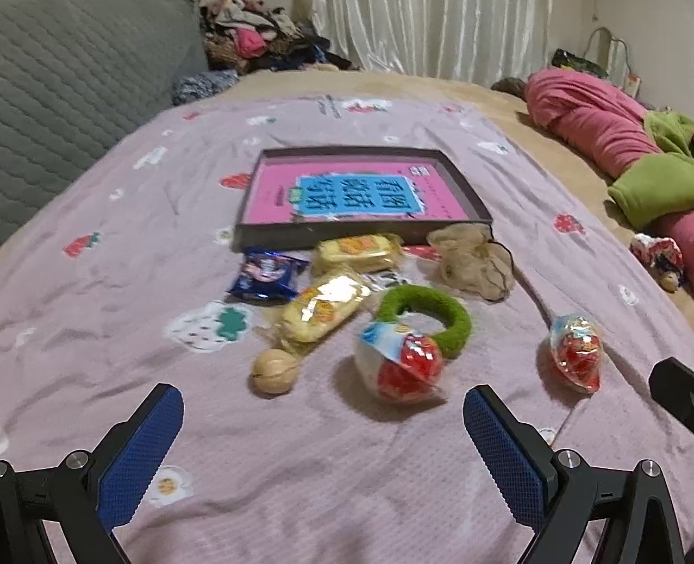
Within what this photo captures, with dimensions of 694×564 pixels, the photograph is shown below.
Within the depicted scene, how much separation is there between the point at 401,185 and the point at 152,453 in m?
0.48

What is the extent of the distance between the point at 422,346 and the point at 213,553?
18.6cm

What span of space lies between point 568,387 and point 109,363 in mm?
394

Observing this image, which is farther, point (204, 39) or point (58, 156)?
point (204, 39)

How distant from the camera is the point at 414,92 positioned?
3.606ft

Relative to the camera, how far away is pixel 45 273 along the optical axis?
0.30 metres

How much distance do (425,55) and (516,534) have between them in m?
2.90

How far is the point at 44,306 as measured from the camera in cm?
26.2

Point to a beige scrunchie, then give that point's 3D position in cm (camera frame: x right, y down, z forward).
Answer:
[473,259], at (12.3, -2.2, 31.0)

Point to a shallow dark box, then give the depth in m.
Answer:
(462, 189), 0.464 m

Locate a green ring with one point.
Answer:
(426, 317)

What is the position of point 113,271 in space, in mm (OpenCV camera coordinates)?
(-263, -14, 315)

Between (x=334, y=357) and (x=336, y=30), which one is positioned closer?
(x=334, y=357)

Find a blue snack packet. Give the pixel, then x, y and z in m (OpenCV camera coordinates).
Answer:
[266, 273], at (-0.074, -0.008, 0.303)

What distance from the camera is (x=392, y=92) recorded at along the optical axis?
41.52 inches

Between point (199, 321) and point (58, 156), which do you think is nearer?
point (199, 321)

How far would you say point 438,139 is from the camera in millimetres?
630

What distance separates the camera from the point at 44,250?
329 mm

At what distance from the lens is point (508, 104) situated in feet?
3.87

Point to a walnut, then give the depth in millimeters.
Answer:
[274,379], 225 millimeters

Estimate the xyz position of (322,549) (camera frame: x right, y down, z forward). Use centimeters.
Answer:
(-1.1, 15.3, 14.7)

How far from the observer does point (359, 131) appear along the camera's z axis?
0.64m

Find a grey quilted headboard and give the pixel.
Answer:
(5, 96)
